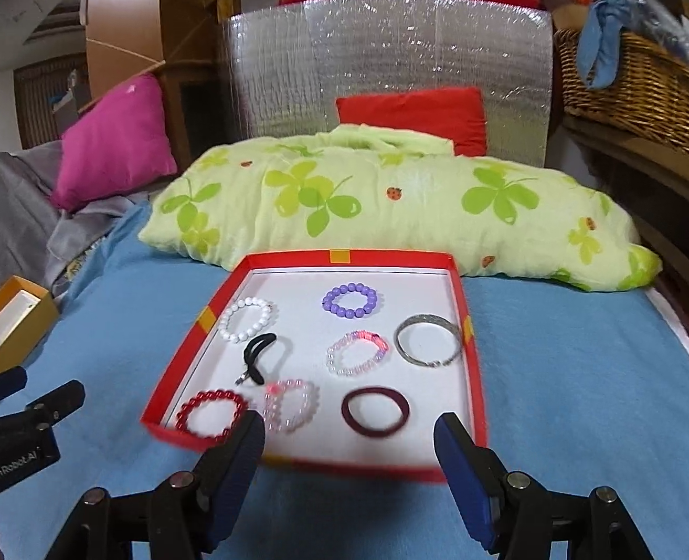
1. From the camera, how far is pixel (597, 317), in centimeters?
Pixel (597, 317) sits about 31.6 cm away.
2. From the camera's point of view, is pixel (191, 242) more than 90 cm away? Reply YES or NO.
NO
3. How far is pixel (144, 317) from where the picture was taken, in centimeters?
Somewhere near 38.0 cm.
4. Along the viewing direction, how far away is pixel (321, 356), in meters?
About 0.290 m from the camera.
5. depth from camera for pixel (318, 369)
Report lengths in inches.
10.9 in.
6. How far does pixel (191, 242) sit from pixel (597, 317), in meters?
Straight line: 0.570 m.
